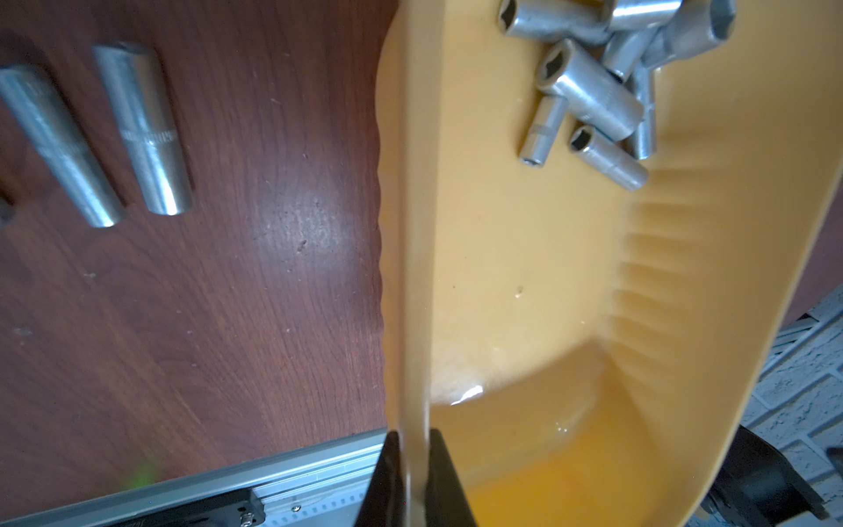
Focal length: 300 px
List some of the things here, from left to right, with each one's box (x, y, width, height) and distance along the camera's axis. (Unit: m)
silver metal socket: [94, 43, 98, 172]; 0.088 m
silver metal socket: [519, 95, 50, 73]; 0.120 m
silver metal socket: [536, 39, 108, 102]; 0.117 m
silver metal socket: [569, 125, 79, 66]; 0.131 m
silver metal socket: [601, 27, 57, 56]; 0.113 m
silver metal socket: [627, 64, 30, 97]; 0.141 m
silver metal socket: [641, 0, 96, 69]; 0.108 m

